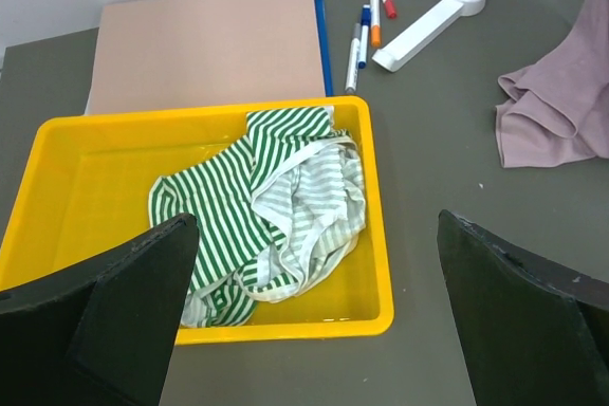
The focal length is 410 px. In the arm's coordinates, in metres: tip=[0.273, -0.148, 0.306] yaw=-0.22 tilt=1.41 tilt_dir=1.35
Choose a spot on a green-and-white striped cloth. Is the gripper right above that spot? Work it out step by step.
Green-and-white striped cloth: at (276, 203)
Going straight down, the gripper lands at: (332, 331)
Offset right in the image ≈ -0.054 m
Offset up in the image ≈ 0.123 m
Image right, in the arm's axes = (cos(yaw), sin(yaw)) = (cos(-0.22), sin(-0.22)) = (0.976, -0.218)
Image up, in the arm's axes = (-sin(yaw), cos(yaw)) = (0.218, 0.976)
Move = offset right × image right + offset up × image up = -0.054 × (0.976, -0.218) + 0.123 × (0.218, 0.976) = (-0.026, 0.132) m
New position = tip + move = (0.273, -0.148) + (-0.026, 0.132) = (0.247, -0.016) m
Distance to move = √((-0.026)² + 0.132²) = 0.135 m
Lined up (within 0.02 m)? 0.135 ≥ 0.02, so no
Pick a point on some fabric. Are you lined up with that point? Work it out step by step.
Fabric: at (574, 108)
Going straight down, the gripper lands at: (332, 331)
Offset right in the image ≈ 0.278 m
Offset up in the image ≈ 0.234 m
Image right, in the arm's axes = (cos(yaw), sin(yaw)) = (cos(-0.22), sin(-0.22)) = (0.976, -0.218)
Image up, in the arm's axes = (-sin(yaw), cos(yaw)) = (0.218, 0.976)
Move = offset right × image right + offset up × image up = 0.278 × (0.976, -0.218) + 0.234 × (0.218, 0.976) = (0.322, 0.168) m
New position = tip + move = (0.273, -0.148) + (0.322, 0.168) = (0.595, 0.020) m
Distance to move = √(0.322² + 0.168²) = 0.363 m
Lined up (within 0.02 m)? 0.363 ≥ 0.02, so no
